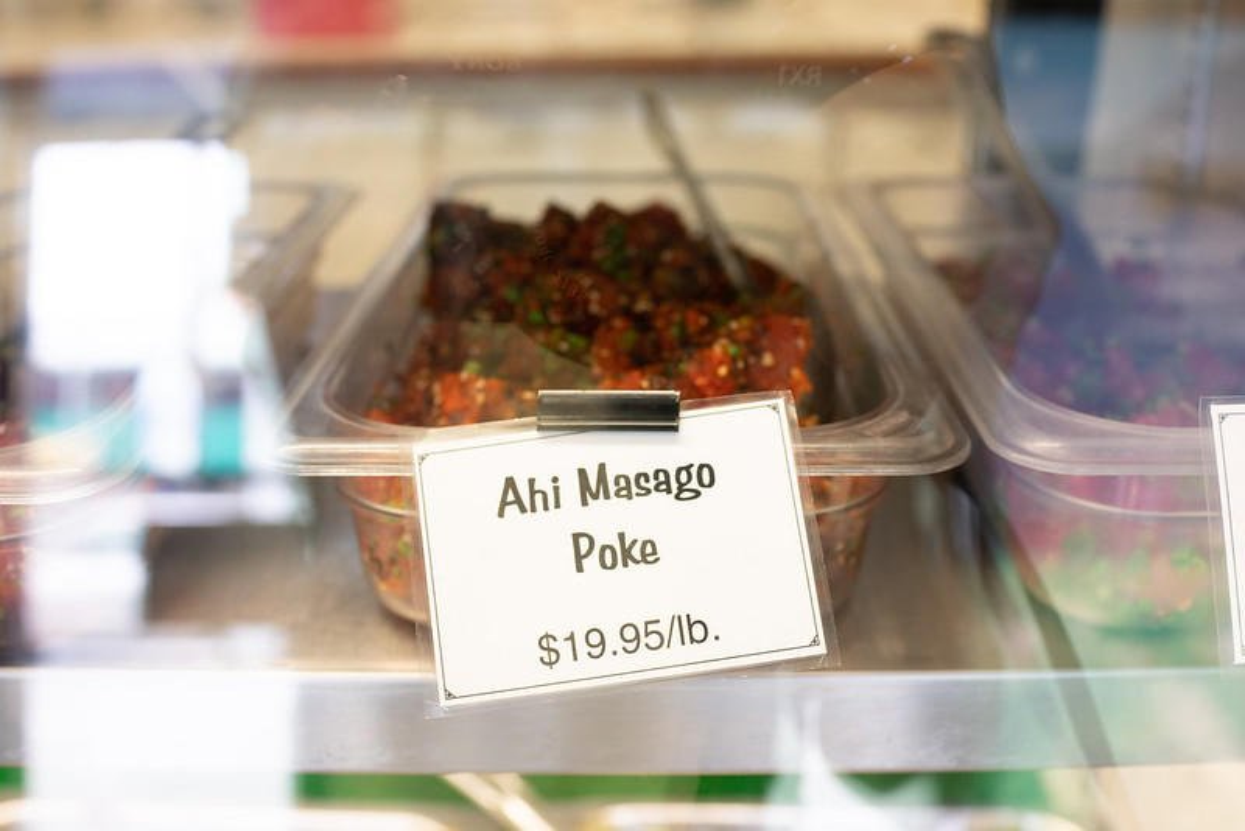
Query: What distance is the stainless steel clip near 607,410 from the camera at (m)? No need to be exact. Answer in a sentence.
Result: The stainless steel clip near 607,410 sits 0.40 metres from the camera.
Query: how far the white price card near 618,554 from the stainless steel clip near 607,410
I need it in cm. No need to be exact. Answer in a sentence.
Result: In the real scene, the white price card near 618,554 and the stainless steel clip near 607,410 are separated by 3 centimetres, point to point.
